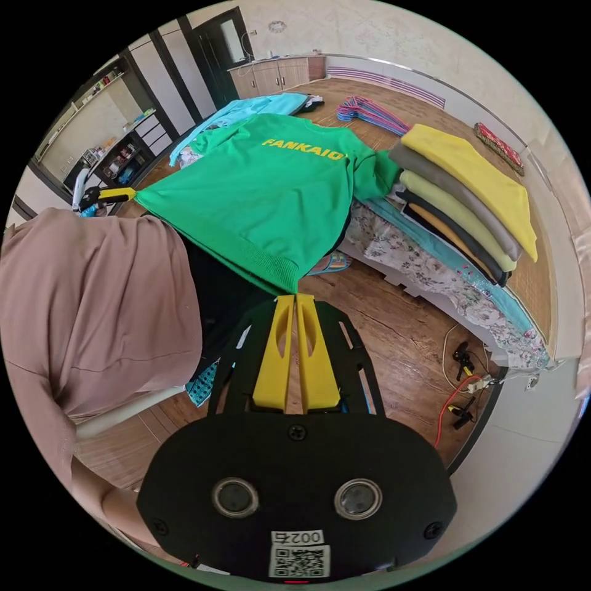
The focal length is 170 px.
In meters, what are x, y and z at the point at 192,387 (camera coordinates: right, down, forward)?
(-0.277, 0.236, 0.366)

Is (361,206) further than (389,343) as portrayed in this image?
No

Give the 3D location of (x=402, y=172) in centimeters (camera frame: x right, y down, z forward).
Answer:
(23.9, -28.3, 28.3)

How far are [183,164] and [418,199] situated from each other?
1.228 m

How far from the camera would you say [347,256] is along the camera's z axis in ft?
3.127

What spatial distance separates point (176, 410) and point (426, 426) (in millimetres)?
1686

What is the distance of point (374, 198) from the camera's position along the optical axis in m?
0.426

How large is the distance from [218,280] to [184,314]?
8.6cm

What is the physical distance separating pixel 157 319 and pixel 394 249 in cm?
71.5

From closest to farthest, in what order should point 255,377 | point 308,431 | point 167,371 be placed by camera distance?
point 308,431 → point 255,377 → point 167,371

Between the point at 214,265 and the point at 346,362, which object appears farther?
the point at 214,265

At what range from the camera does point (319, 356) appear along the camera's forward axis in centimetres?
7.6

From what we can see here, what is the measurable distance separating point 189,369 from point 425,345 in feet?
3.729

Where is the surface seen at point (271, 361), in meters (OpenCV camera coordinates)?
(-0.011, 0.028, 0.073)

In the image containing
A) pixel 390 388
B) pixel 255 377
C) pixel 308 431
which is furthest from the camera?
pixel 390 388

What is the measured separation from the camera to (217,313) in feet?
0.952

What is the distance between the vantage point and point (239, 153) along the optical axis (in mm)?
458

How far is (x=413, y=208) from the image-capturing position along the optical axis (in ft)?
1.113

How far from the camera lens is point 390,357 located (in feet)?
2.789

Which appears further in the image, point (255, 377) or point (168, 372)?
point (168, 372)

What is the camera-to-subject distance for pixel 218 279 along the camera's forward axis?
0.291 metres

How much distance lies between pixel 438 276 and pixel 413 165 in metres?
0.424

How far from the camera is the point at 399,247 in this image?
0.541 metres
